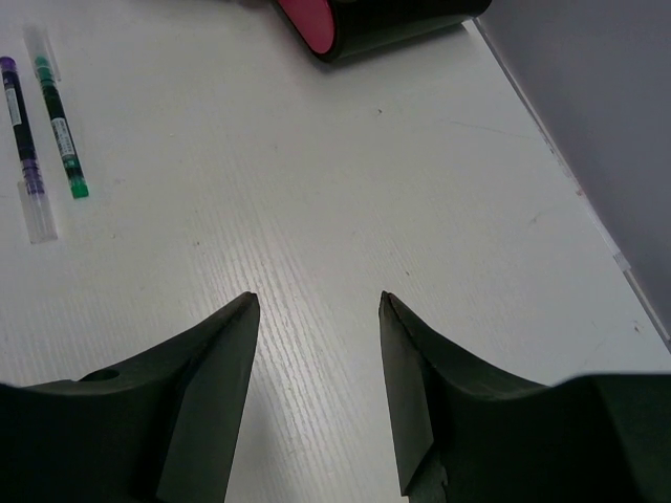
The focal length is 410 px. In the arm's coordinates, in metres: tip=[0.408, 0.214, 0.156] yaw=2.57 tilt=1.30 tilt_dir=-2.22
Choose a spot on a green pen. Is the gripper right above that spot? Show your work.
Green pen: at (38, 44)
Going straight down, the gripper lands at: (267, 359)
Error right in the picture ≈ -0.187 m
Error up in the picture ≈ 0.219 m
Picture right, in the arm's axes = (cos(yaw), sin(yaw)) = (cos(2.57), sin(2.57)) = (-0.841, 0.541)
Picture up, in the arm's axes = (-sin(yaw), cos(yaw)) = (-0.541, -0.841)
Move = error right · picture right + error up · picture up = -0.187 · (-0.841, 0.541) + 0.219 · (-0.541, -0.841) = (0.039, -0.285) m
New position = tip + move = (0.408, 0.214) + (0.039, -0.285) = (0.447, -0.071) m
Distance to move = √(0.039² + (-0.285)²) = 0.288 m
Lined up (within 0.02 m)? 0.288 ≥ 0.02, so no
